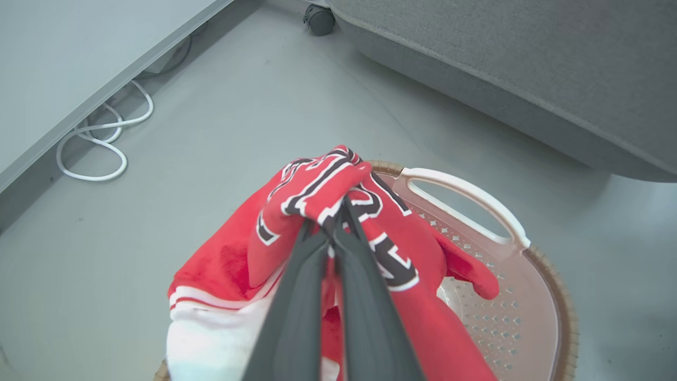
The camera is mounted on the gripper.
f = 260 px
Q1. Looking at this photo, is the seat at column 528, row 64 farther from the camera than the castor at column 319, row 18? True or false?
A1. false

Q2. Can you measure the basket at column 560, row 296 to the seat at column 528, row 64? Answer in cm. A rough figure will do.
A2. 23 cm

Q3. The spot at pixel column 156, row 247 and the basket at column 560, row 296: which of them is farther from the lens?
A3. the spot at pixel column 156, row 247

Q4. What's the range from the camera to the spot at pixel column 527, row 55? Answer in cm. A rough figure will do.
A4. 26 cm

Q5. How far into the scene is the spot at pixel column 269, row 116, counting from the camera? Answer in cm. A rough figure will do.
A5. 46 cm

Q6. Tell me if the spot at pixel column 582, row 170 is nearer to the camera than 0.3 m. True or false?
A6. false

